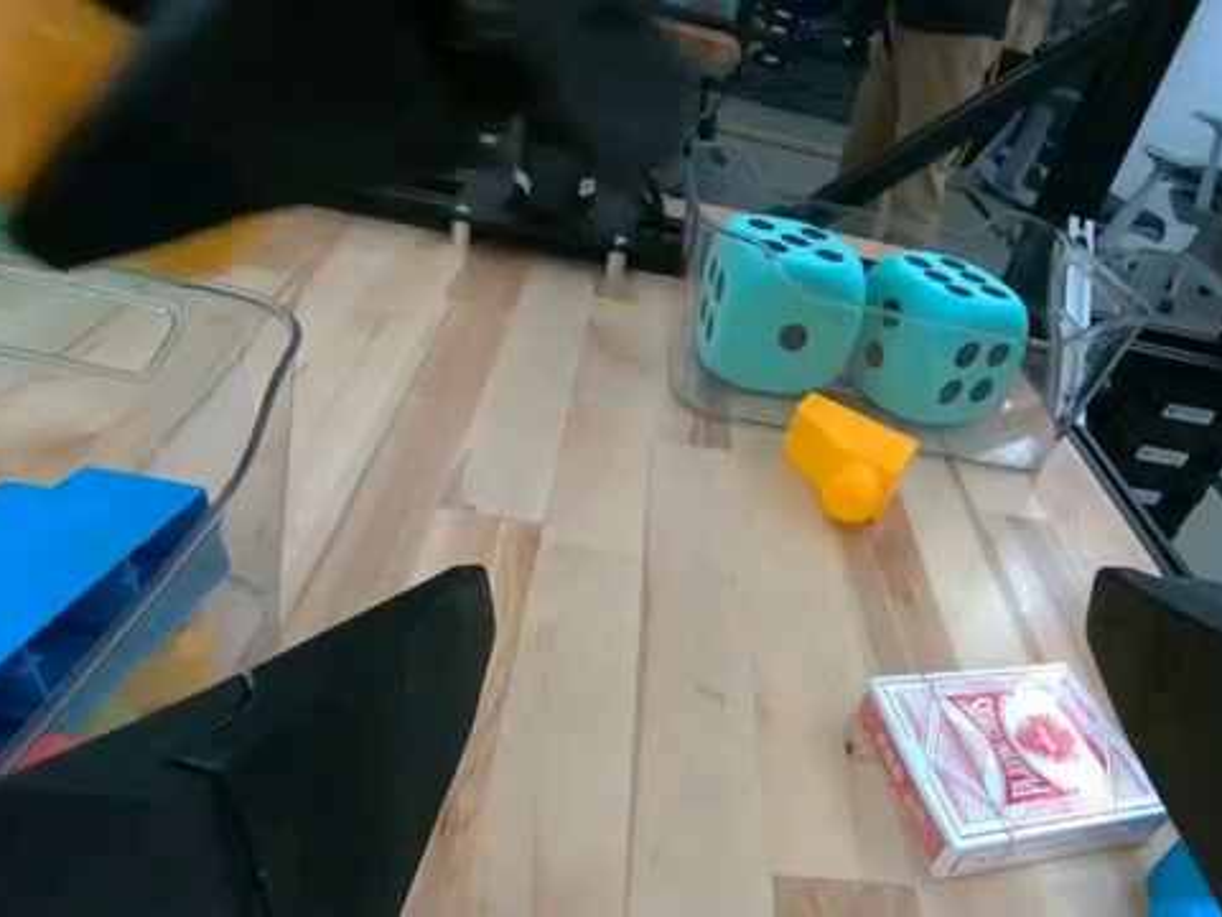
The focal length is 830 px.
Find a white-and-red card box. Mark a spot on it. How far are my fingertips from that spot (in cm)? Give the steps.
Where the fingertips would meet: pixel (802, 611), depth ≈ 11.0 cm
White-and-red card box: pixel (1017, 778), depth ≈ 27.5 cm
Forward = object depth - fingertip depth = 27.5 - 11.0 = 16.5 cm
Right of the fingertips ≈ 8.8 cm
Down from the fingertips ≈ 8.5 cm
Straight-line distance = √(forward² + right² + down²) = √(16.5² + 8.8² + 8.5²) = 20.5 cm
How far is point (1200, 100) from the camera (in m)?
3.519
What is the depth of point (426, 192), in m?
0.591
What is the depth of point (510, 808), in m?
0.247
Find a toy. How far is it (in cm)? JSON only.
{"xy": [849, 449], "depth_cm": 40.1}
